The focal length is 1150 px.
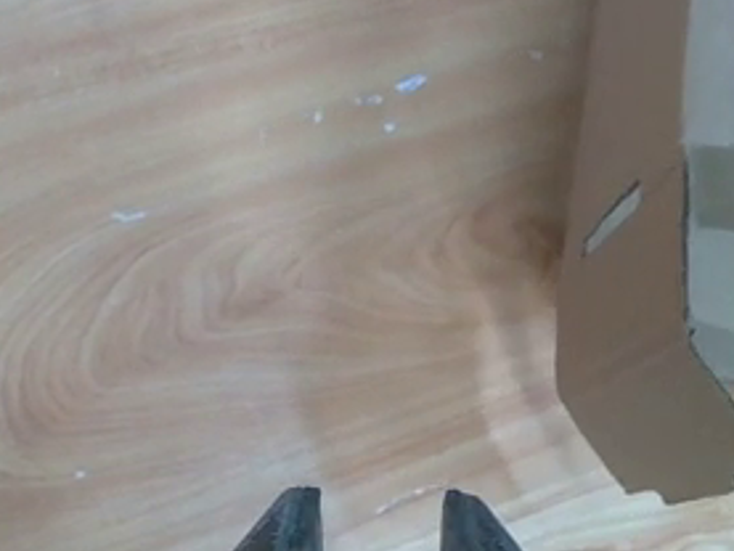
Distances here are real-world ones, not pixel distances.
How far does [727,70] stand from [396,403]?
114 millimetres

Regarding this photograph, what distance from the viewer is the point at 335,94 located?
0.919ft

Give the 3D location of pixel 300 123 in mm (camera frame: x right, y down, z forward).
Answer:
(-15, -35, 275)

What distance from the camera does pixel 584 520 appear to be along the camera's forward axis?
274mm

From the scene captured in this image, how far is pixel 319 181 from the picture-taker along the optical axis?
0.896ft

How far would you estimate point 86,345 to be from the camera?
0.801ft

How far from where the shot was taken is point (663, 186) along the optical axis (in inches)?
7.32

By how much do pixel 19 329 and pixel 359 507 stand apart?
0.272 ft

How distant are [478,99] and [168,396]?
0.110 m

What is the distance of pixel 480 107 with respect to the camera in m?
0.294

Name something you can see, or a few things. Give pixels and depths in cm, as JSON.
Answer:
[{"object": "box", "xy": [730, 133], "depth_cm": 18.0}]

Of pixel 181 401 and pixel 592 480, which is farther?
pixel 592 480

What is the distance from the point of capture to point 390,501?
0.259 metres

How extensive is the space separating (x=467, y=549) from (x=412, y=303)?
0.154 m

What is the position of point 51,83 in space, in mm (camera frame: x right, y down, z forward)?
(-69, -41, 257)

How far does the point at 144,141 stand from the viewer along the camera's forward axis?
0.261m
